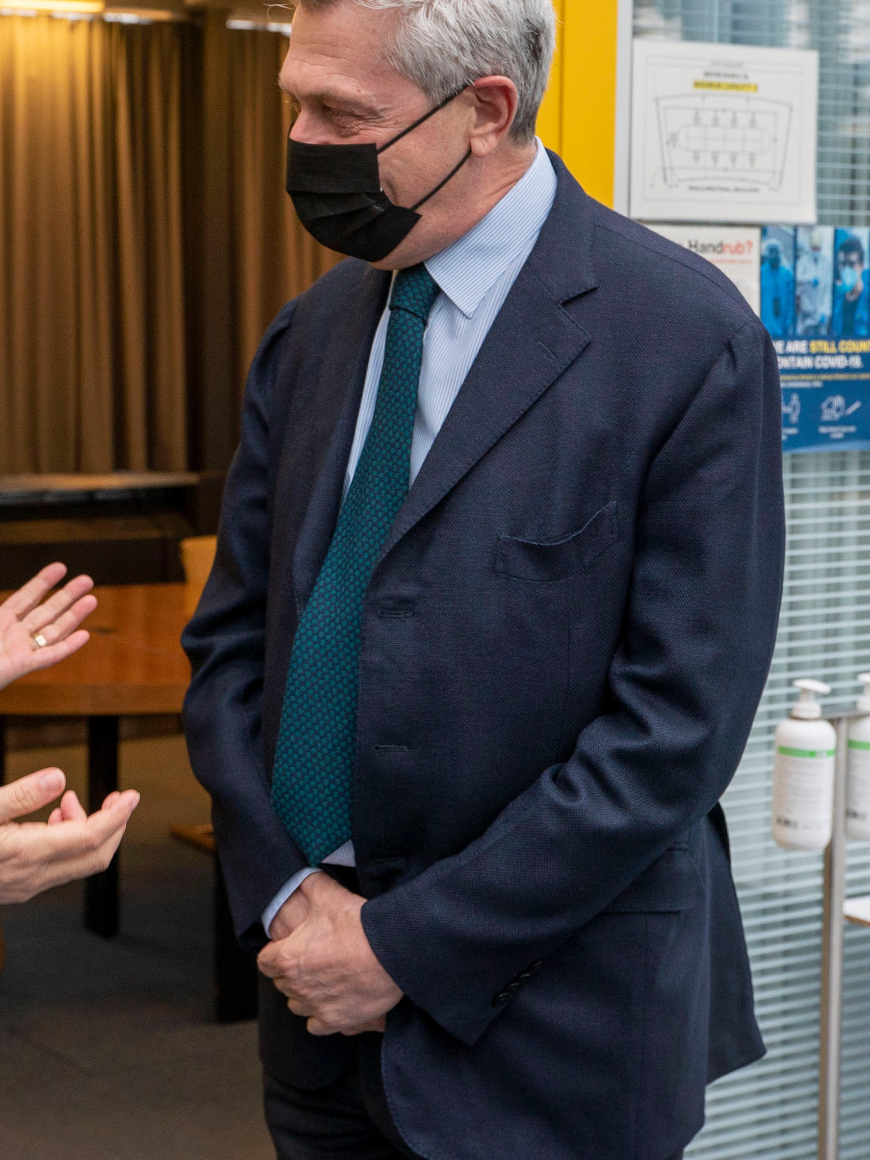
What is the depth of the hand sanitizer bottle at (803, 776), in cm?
222.5
